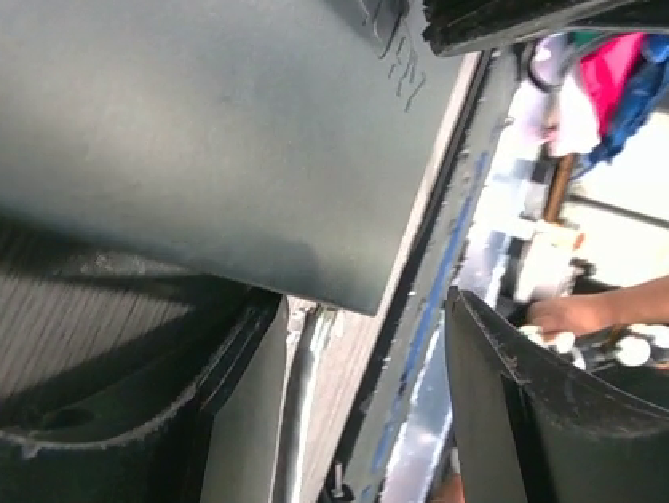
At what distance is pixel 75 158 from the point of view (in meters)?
0.06

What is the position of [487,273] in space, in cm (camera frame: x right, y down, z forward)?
(16.8, 2.4, 67.9)

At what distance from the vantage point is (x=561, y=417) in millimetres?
71

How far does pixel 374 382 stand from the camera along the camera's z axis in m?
0.33

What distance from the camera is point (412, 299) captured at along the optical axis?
1.120ft

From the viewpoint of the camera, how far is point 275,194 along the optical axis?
9.3 cm

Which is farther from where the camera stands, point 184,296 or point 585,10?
point 184,296

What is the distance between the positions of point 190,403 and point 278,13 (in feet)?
0.16

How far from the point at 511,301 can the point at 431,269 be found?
652 millimetres

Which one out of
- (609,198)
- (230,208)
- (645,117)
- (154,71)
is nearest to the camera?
(154,71)

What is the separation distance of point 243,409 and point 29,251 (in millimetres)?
40

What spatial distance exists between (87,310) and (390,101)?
6.7 centimetres

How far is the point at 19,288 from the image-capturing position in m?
0.08

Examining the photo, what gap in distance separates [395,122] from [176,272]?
5.4cm

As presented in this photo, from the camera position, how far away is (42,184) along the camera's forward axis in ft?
0.18

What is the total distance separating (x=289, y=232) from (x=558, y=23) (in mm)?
60

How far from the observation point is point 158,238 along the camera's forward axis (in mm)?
74

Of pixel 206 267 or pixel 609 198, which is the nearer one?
pixel 206 267

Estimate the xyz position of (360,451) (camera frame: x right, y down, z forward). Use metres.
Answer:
(0.014, 0.104, 0.333)

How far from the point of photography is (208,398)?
8.4cm

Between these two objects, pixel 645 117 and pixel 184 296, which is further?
pixel 645 117

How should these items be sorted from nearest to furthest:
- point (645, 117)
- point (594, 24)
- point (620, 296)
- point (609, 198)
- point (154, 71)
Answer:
1. point (154, 71)
2. point (594, 24)
3. point (645, 117)
4. point (620, 296)
5. point (609, 198)

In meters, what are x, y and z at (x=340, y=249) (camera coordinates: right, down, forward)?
(0.001, 0.000, 0.124)
